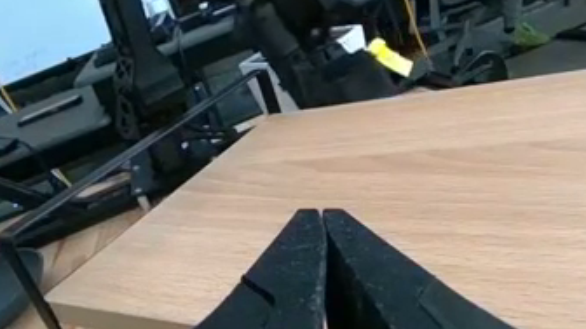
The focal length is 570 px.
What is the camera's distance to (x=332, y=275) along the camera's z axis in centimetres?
8.8

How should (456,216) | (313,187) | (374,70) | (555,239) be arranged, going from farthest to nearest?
1. (374,70)
2. (313,187)
3. (456,216)
4. (555,239)

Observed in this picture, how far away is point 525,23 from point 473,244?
3891 mm

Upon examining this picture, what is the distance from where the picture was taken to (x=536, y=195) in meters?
0.191

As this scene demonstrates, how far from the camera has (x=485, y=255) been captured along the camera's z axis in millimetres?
171

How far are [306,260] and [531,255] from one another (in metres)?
0.106

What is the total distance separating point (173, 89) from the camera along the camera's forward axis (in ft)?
2.375

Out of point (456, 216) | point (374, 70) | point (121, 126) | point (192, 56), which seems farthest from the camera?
point (192, 56)

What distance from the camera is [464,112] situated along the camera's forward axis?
275mm

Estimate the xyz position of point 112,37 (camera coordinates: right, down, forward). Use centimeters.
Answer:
(-21.7, -15.3, 67.3)

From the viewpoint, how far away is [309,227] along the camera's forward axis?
0.323 feet

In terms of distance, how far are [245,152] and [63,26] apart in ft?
11.404

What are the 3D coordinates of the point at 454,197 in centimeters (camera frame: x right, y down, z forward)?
(5.7, 1.2, 20.7)

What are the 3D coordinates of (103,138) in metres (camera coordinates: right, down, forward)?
(-0.369, -0.052, 1.101)

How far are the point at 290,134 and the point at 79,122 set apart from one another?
0.919 m

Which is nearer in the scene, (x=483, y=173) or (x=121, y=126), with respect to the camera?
(x=483, y=173)

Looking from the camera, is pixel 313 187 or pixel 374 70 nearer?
pixel 313 187

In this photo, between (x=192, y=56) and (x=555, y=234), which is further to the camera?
(x=192, y=56)

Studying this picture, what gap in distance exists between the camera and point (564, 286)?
149 millimetres

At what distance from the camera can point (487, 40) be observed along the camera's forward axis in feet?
11.500

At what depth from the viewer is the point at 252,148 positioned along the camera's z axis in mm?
332

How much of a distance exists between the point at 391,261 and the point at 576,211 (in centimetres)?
11.7

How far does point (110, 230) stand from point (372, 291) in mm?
686
